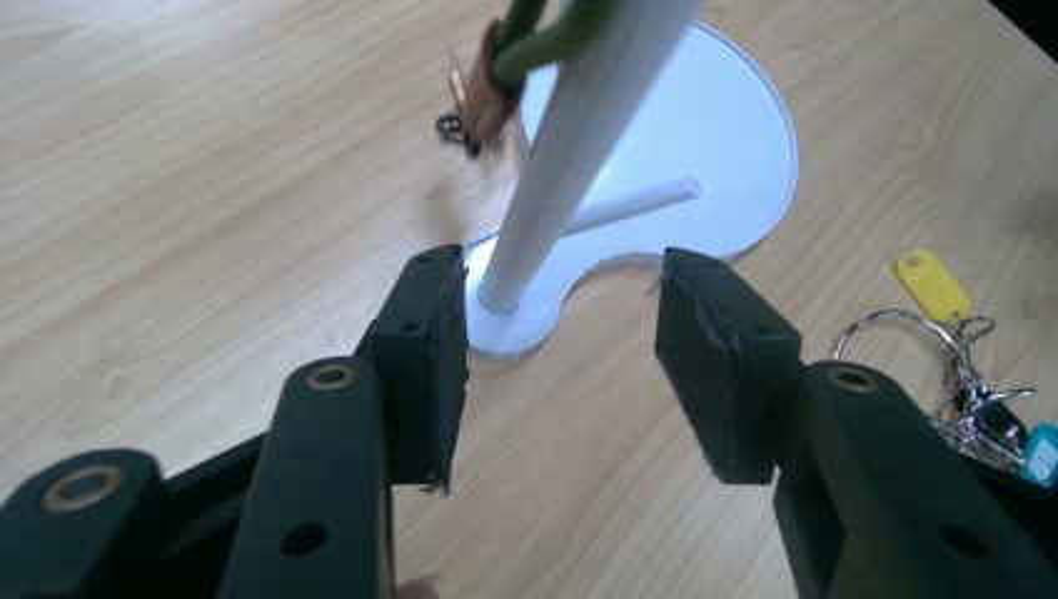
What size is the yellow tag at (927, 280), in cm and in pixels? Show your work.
Physical span ≈ 4.7 cm
Edge pixels: (906, 254), (959, 318)
Span in the image = √((959 − 906)² + (318 − 254)²) = 83 px
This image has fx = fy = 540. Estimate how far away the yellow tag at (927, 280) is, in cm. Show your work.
Depth = focal length × physical span ÷ span in the image = 540 × 4.7 ÷ 83 = 30.6 cm
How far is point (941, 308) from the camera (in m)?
0.32
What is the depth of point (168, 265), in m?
0.23
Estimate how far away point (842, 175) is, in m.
0.34
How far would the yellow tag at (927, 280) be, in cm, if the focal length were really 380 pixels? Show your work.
Depth = focal length × physical span ÷ span in the image = 380 × 4.7 ÷ 83 = 21.5 cm
